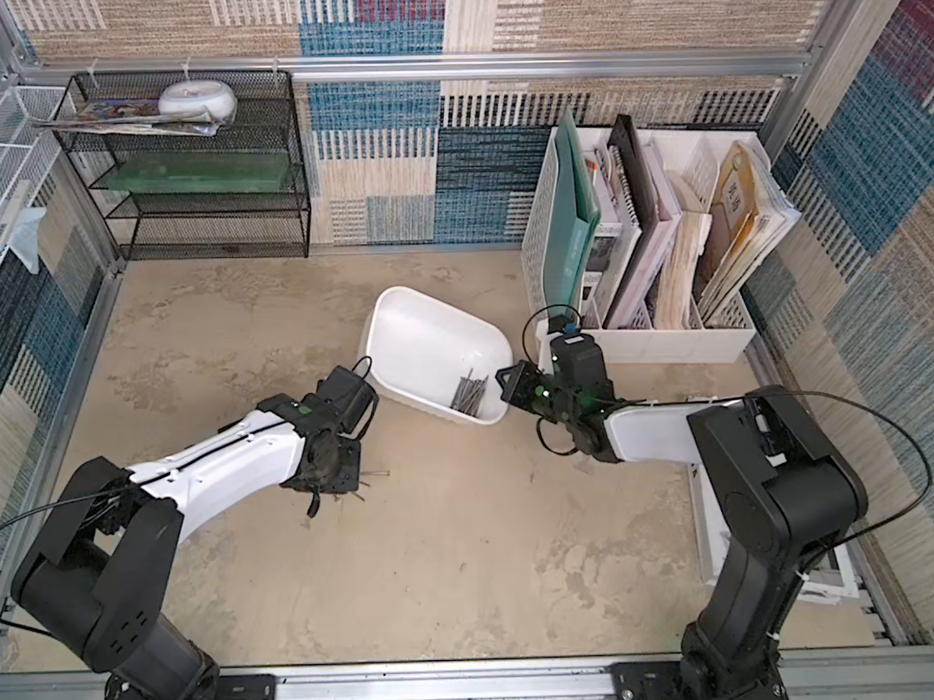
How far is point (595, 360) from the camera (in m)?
0.783
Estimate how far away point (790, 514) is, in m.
0.499
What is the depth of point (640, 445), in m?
0.683
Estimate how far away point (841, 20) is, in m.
0.896
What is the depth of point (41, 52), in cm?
94.0
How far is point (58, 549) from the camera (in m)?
0.463
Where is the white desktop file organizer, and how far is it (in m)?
(642, 247), 0.869 m
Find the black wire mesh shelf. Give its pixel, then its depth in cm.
(178, 165), 108.9 cm
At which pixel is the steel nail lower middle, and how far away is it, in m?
(387, 531), 0.901 m
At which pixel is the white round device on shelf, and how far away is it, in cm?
(188, 98), 91.1 cm
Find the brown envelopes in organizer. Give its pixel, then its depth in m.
(753, 216), 0.908 m
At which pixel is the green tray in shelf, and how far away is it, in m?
(204, 174), 0.963 m
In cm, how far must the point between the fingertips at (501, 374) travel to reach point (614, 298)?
20.8
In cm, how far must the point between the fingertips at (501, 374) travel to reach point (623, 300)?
21.5
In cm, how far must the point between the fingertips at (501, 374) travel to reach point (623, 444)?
30.6
